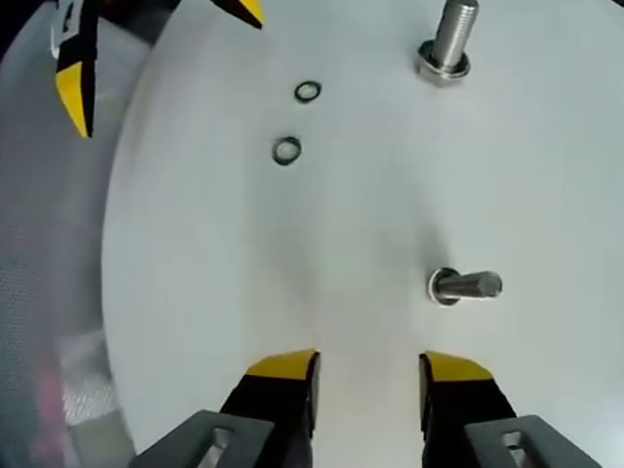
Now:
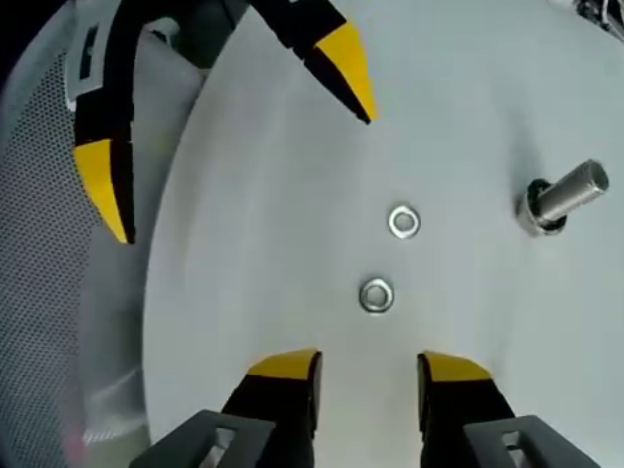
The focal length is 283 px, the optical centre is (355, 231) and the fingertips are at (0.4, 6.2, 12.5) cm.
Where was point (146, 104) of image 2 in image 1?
[105, 71]
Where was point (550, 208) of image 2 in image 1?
[445, 52]
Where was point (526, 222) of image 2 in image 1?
[429, 75]
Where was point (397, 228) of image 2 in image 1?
[304, 95]
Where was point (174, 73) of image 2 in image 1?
[128, 47]
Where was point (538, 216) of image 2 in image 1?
[439, 66]
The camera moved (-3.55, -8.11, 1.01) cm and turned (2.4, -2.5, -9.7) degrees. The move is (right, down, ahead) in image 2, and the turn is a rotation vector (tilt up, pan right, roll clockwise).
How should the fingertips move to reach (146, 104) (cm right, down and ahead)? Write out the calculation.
In image 1: (105, 71)
Lens distortion: too large to triangulate
Depth ≈ 16.1 cm
Right of the camera ≈ -16.4 cm
Down from the camera ≈ -10.0 cm
From the fingertips = (right, down, depth) - fingertips = (-16.4, -10.0, 16.1) - (0.4, 6.2, 12.5) = (-16.8, -16.2, 3.6) cm
Between the fingers? no
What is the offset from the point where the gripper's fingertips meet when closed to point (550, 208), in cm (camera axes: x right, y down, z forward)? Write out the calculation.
In image 1: (445, 52)
Lens distortion: too large to triangulate
Depth ≈ 13.6 cm
Right of the camera ≈ 11.4 cm
Down from the camera ≈ -1.4 cm
From the fingertips = (right, down, depth) - fingertips = (11.4, -1.4, 13.6) - (0.4, 6.2, 12.5) = (11.0, -7.6, 1.1) cm
Between the fingers? no
